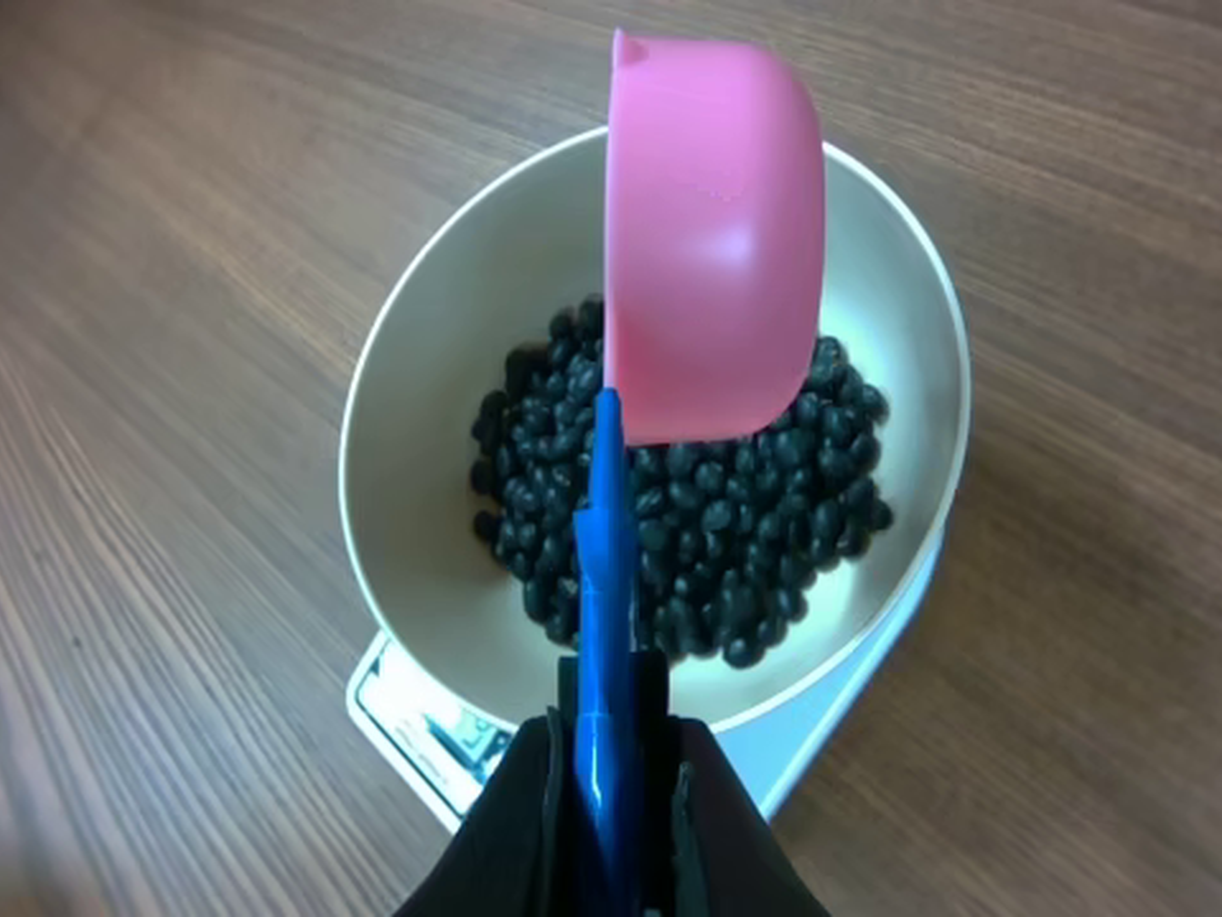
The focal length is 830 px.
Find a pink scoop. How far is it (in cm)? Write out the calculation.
Pixel: (716, 182)
Opposite edges: (607, 238), (823, 238)
Size in the image = 823 - 607 = 216 px
True size ≈ 3.8 cm
Distance from the camera = focal length * true size / size in the image = 830 * 3.8 / 216 = 14.6 cm
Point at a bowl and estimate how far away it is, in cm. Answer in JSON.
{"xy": [507, 266], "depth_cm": 26.1}
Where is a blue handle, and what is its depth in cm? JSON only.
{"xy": [604, 523], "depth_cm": 9.6}
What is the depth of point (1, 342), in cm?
51.0
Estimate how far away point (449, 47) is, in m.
0.428
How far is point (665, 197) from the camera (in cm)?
13.3
